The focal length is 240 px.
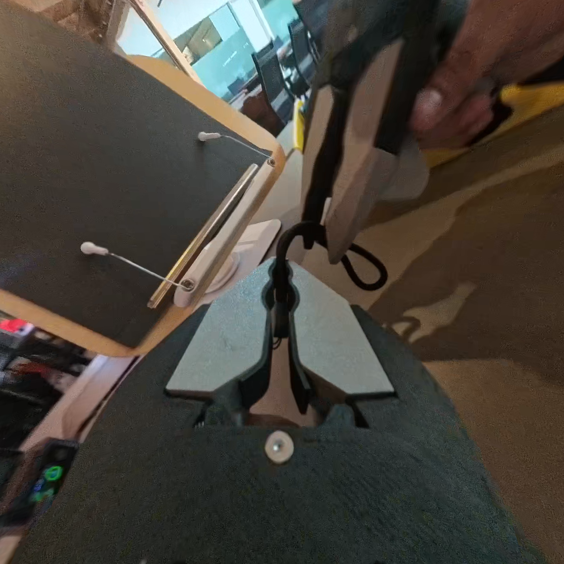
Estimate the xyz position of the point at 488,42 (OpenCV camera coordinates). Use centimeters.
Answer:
(9.9, -11.5, 11.4)

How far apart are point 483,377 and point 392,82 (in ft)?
0.508

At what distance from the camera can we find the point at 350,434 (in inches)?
2.04

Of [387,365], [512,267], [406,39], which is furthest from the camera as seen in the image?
[512,267]

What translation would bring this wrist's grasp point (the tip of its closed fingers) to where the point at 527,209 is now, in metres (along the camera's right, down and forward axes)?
(0.179, -0.037, 0.020)

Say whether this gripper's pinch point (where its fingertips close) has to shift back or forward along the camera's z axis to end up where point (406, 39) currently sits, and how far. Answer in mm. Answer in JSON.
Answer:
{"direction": "back", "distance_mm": 59}

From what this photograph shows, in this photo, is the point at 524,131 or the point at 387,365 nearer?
the point at 387,365

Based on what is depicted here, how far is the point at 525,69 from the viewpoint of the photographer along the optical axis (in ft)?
0.449

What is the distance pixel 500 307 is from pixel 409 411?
0.135 m

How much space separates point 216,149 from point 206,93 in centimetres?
9.8

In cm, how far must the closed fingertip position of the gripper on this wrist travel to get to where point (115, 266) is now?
15.6

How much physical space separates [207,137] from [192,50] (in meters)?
6.884

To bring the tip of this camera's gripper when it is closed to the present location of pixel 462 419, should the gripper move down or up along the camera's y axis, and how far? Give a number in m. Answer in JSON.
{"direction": "down", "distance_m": 0.088}

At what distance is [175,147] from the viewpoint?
27.3 centimetres

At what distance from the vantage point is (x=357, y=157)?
11.5cm

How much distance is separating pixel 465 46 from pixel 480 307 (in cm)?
14.1

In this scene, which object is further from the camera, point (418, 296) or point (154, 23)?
point (154, 23)

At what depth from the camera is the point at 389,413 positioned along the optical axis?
60 mm

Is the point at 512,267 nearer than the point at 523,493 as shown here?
No

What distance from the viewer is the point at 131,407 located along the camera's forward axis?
60 mm

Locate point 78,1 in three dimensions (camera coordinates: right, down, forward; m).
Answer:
(-3.685, -5.092, 4.293)

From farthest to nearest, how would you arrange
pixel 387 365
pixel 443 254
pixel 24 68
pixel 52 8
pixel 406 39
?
pixel 52 8 > pixel 24 68 > pixel 443 254 > pixel 406 39 > pixel 387 365

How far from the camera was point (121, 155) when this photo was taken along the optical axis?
245 millimetres

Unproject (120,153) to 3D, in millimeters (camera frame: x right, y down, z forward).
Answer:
(-168, -133, 246)

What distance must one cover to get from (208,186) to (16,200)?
0.526 ft

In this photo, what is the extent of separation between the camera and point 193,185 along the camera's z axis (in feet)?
0.864

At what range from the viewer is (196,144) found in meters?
0.284
